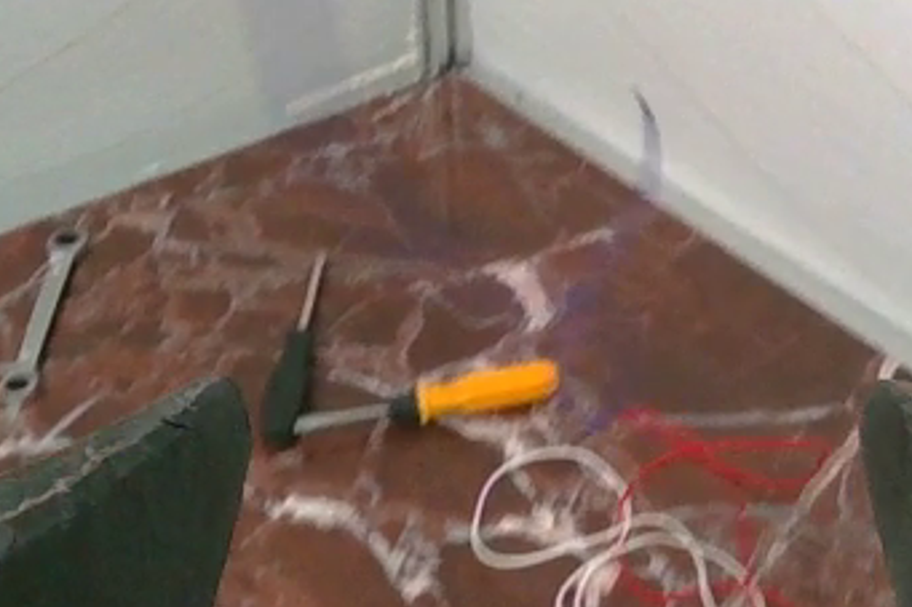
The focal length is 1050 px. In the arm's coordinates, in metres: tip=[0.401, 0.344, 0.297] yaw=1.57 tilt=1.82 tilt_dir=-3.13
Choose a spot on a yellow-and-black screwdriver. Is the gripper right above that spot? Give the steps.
Yellow-and-black screwdriver: pixel (528, 383)
Spot straight below the gripper: below the image
Error right in the image ≈ 0.003 m
Error up in the image ≈ 0.284 m
Image right, in the arm's axes = (cos(yaw), sin(yaw)) = (cos(1.57), sin(1.57)) = (0.001, 1.000)
Image up, in the arm's axes = (-sin(yaw), cos(yaw)) = (-1.000, 0.001)
Move = error right × image right + error up × image up = 0.003 × (0.001, 1.000) + 0.284 × (-1.000, 0.001) = (-0.284, 0.003) m
New position = tip + move = (0.401, 0.344) + (-0.284, 0.003) = (0.117, 0.347) m
Distance to move = √((-0.284)² + 0.003²) = 0.284 m
Lined up (within 0.02 m)? 0.284 ≥ 0.02, so no
